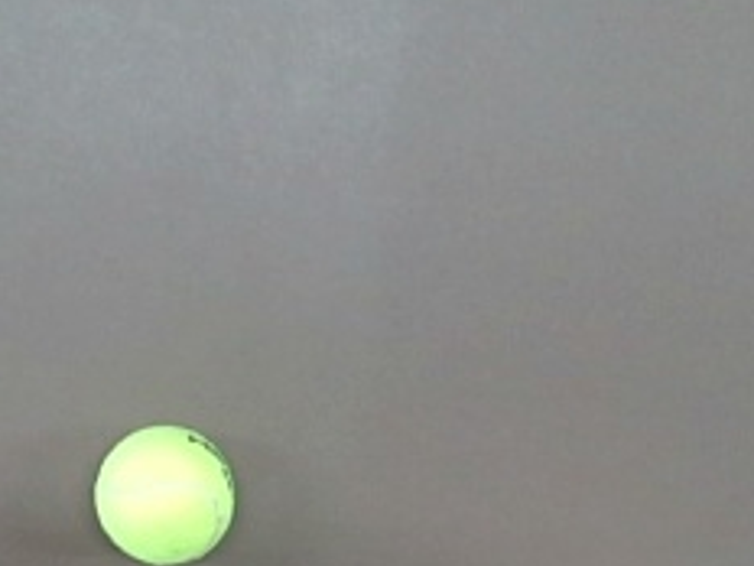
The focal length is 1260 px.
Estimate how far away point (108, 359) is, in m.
0.62
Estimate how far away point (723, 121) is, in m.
0.61
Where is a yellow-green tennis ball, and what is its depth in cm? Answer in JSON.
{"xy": [164, 479], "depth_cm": 58.2}
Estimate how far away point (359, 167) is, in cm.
60.7
